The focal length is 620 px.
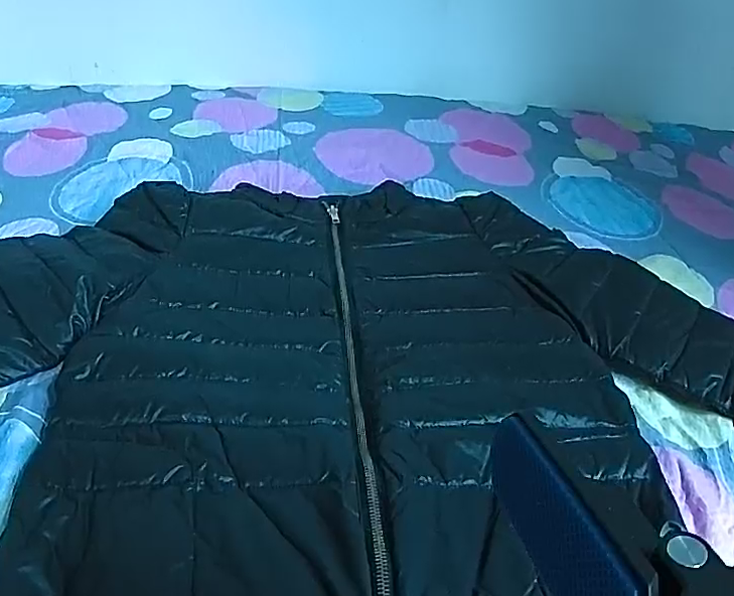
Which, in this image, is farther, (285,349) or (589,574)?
(285,349)

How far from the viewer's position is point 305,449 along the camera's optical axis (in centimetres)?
36.3

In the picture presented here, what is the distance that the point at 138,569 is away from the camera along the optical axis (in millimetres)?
278

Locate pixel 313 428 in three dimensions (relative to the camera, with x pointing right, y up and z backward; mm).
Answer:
(-31, -81, -380)

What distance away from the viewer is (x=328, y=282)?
1.765 feet

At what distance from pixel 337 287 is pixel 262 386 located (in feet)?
0.49

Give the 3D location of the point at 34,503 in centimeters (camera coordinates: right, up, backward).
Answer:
(-18.3, -12.3, -30.5)

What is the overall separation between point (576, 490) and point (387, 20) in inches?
37.32

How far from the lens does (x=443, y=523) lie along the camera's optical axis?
1.064 feet

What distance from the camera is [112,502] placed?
1.023 ft

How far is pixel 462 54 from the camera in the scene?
0.96 metres

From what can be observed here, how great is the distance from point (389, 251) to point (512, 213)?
0.508 ft

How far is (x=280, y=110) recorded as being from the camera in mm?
876

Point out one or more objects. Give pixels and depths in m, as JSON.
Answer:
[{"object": "black puffy jacket", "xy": [286, 453], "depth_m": 0.359}]

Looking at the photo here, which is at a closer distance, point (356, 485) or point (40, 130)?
point (356, 485)

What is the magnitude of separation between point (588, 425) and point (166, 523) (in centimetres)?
27.9

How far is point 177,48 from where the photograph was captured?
35.87 inches

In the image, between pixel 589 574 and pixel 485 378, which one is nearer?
pixel 589 574
